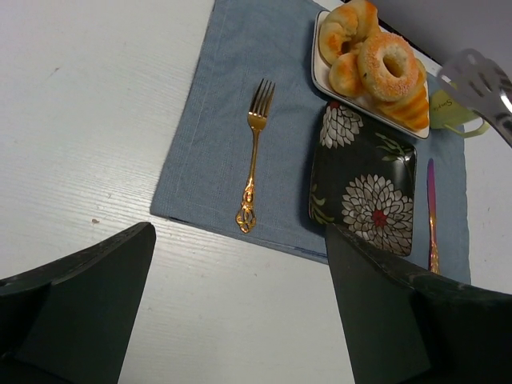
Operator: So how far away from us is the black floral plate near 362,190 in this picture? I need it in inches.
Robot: About 18.5 inches.
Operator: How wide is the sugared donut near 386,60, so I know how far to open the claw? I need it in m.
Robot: That'd be about 0.080 meters.
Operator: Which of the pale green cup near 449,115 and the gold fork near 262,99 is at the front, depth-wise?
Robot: The closer one is the gold fork.
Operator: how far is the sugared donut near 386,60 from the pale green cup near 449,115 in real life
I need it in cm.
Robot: Looks like 19.5 centimeters.
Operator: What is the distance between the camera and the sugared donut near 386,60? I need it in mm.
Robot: Approximately 441 millimeters.
